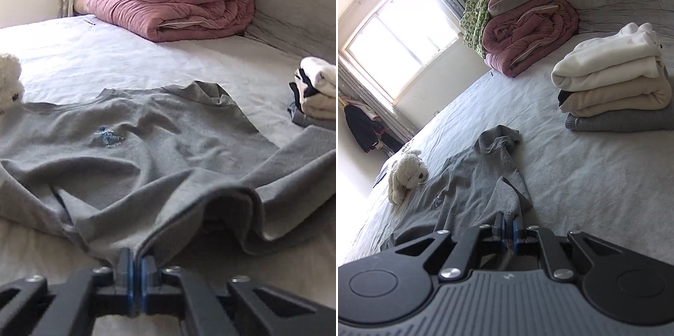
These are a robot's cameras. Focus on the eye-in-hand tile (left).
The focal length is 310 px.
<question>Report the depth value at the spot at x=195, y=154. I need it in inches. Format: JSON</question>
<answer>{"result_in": 18.2}</answer>
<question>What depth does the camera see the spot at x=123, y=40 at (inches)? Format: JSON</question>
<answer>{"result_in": 39.7}</answer>
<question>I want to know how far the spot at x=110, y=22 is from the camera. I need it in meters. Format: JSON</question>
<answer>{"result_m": 1.234}</answer>
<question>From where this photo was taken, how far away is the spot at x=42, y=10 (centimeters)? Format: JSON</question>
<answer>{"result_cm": 214.0}</answer>
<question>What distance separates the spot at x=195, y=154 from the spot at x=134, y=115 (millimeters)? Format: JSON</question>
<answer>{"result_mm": 131}</answer>
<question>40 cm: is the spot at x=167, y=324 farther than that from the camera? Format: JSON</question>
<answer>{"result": false}</answer>
